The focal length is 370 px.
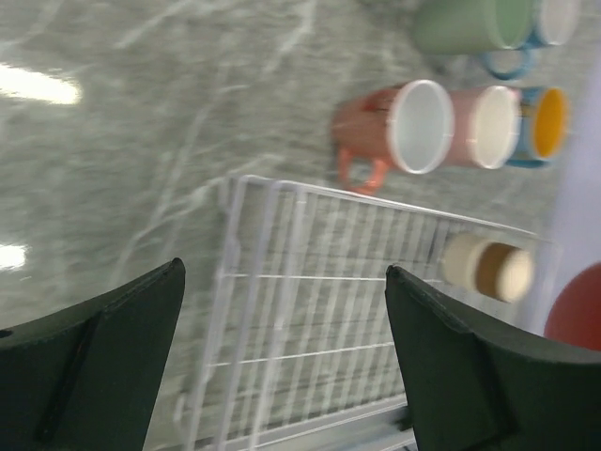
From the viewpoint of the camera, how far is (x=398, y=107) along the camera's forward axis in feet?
1.00

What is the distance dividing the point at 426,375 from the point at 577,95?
0.82 m

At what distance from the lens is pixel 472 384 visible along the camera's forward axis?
2.95 inches

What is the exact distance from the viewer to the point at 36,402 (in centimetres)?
6.7

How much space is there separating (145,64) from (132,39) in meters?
0.02

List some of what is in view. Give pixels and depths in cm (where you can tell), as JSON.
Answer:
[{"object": "pink cup", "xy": [480, 126]}, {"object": "blue cup", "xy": [544, 122], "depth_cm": 45.3}, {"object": "rack", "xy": [309, 311], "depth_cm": 43.7}, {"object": "salmon mug", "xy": [389, 132], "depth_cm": 30.9}]

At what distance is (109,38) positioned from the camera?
10.71 inches

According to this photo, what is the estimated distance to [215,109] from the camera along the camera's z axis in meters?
0.33

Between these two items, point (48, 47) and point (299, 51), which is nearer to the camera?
point (48, 47)

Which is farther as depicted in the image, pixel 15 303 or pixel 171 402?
pixel 171 402

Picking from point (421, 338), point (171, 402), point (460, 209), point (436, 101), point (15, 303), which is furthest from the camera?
point (460, 209)

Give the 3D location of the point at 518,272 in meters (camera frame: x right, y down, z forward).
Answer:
(0.256, 0.053, 0.425)

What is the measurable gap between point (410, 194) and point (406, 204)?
16mm

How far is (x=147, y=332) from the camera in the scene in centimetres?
11.4

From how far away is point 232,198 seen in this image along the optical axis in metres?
0.35

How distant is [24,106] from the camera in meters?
0.25

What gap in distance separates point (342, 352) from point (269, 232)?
0.678 feet

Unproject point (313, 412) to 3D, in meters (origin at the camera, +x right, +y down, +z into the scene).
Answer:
(0.018, 0.240, 0.476)
